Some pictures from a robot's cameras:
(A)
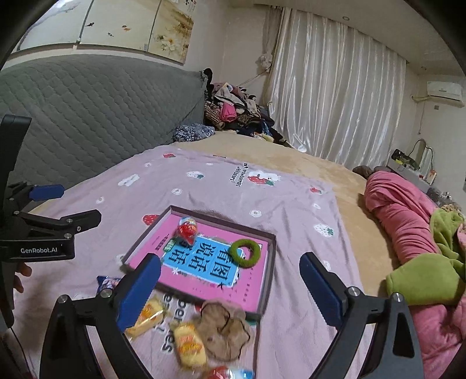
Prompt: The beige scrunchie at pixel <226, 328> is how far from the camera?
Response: Looks like 9 inches.

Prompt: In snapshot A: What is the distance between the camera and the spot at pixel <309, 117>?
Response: Its depth is about 82 inches.

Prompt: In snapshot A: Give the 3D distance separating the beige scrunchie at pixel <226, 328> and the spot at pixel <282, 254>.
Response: 10 inches

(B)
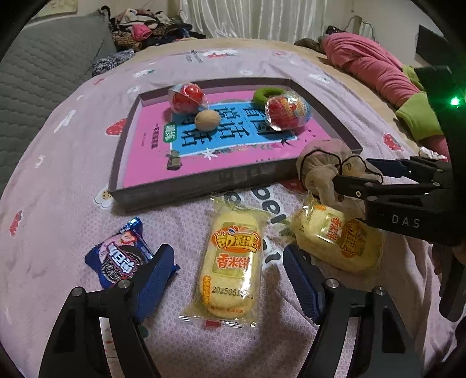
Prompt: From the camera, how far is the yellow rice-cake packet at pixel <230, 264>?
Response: About 5 inches.

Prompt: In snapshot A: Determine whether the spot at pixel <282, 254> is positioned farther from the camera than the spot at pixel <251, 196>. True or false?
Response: false

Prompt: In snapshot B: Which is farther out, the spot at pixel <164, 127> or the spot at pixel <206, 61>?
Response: The spot at pixel <206, 61> is further away.

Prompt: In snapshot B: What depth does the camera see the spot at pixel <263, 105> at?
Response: It's about 10 inches away.

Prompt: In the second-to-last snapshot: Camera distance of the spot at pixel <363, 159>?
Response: Around 86 inches.

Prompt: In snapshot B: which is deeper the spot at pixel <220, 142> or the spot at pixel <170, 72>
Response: The spot at pixel <170, 72> is deeper.

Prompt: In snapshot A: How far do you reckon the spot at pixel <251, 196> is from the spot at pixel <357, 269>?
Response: Around 17 inches.

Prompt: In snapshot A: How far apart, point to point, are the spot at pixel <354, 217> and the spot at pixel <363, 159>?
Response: Looks like 91 inches.

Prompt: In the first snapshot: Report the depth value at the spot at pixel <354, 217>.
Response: Around 26 inches.

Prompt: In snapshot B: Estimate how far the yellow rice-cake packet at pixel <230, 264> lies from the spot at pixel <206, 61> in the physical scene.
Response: Estimated: 23 inches.

